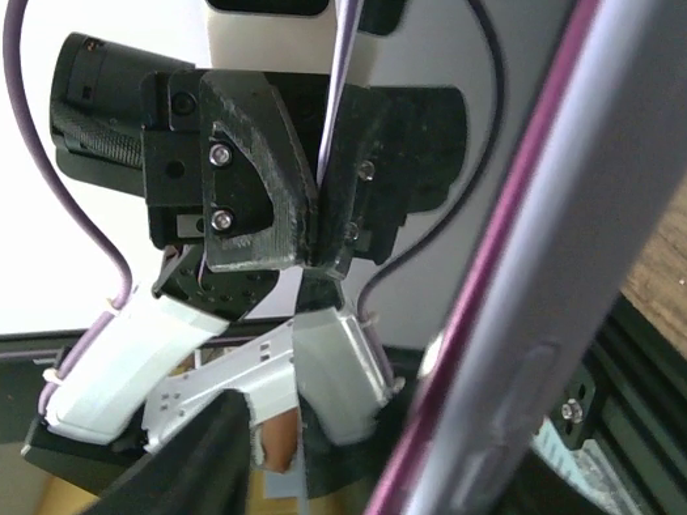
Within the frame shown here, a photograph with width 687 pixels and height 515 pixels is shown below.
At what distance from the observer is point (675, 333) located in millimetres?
261

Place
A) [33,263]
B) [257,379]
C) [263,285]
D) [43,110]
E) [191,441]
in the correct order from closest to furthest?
[191,441]
[263,285]
[257,379]
[43,110]
[33,263]

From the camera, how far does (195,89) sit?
0.163m

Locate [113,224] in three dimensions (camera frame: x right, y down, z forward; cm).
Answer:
(-30.2, -4.4, 66.2)

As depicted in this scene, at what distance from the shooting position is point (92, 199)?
0.640 m

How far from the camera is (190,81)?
0.530 feet

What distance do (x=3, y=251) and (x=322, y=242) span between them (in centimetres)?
70.8

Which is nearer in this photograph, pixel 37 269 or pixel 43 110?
pixel 43 110

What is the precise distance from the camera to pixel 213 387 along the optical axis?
0.403 metres

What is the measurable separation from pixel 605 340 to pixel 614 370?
19mm

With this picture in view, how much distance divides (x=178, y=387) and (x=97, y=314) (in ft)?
1.289

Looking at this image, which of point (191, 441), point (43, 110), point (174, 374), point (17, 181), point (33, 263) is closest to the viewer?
point (191, 441)

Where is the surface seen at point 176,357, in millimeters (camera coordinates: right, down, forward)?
(-115, 68, 350)

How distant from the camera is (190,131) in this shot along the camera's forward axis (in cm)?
17.2

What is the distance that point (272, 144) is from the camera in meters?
0.124

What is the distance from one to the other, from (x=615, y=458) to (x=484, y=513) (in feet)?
1.005

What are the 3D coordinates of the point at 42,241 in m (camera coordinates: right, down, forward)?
(-0.398, -0.022, 0.664)

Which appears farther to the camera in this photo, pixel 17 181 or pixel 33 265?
pixel 33 265

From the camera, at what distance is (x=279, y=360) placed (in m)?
0.392

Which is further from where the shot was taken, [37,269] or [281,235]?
[37,269]

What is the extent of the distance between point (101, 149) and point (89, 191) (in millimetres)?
446

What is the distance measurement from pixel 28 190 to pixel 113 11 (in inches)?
9.95

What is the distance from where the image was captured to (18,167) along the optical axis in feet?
1.988
